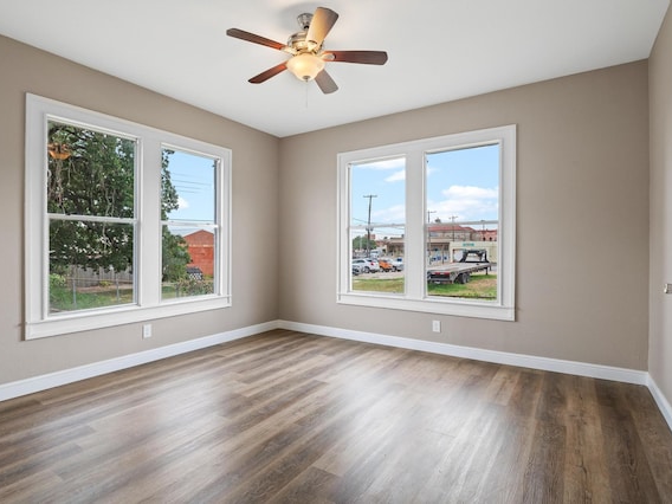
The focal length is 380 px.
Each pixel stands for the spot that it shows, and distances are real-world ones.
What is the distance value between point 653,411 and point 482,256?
1.92 metres

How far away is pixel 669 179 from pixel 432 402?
238cm

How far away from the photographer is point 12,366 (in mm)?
2966

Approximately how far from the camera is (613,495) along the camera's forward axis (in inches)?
75.0

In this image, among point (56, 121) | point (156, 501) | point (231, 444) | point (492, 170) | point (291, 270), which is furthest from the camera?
point (291, 270)

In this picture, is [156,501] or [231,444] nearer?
[156,501]

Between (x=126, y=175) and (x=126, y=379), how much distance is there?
2.01 metres

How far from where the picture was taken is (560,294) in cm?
373

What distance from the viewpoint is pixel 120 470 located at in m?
2.02

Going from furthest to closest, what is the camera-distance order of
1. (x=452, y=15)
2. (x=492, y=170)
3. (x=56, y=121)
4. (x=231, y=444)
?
1. (x=492, y=170)
2. (x=56, y=121)
3. (x=452, y=15)
4. (x=231, y=444)

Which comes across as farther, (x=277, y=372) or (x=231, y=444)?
(x=277, y=372)

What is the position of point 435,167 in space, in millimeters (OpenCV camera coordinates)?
(1180, -1000, 4492)

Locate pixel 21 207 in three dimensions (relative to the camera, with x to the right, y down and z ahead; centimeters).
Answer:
(-257, -36, 302)

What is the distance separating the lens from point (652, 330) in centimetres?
328

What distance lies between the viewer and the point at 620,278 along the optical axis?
3471 mm

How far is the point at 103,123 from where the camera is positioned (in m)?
3.55

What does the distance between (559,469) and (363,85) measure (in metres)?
3.52

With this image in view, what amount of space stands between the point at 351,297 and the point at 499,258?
191 centimetres

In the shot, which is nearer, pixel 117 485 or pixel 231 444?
pixel 117 485

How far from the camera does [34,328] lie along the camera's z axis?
10.1 ft

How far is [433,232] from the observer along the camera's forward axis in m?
4.51

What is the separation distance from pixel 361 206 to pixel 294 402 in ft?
9.41

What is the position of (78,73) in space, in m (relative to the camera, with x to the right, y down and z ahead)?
(-2.33, -1.61, 3.36)
